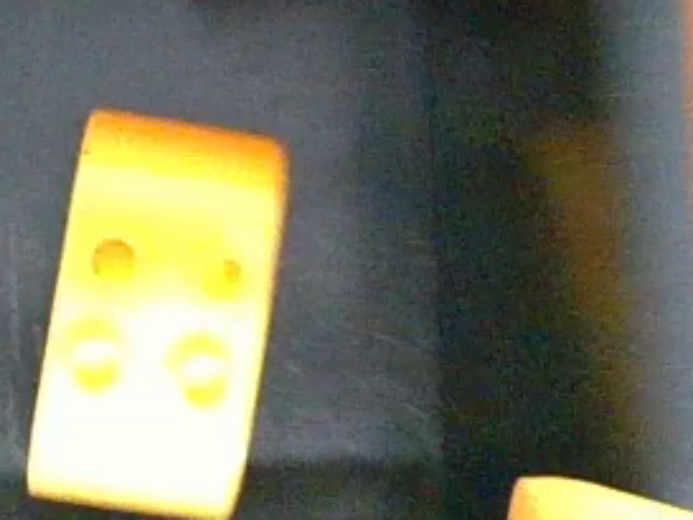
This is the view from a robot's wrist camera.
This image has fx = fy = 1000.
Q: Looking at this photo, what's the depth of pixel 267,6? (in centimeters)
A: 17.8 cm from the camera.
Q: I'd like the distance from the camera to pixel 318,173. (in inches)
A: 7.1 in.
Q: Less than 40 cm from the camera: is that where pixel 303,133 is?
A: Yes.
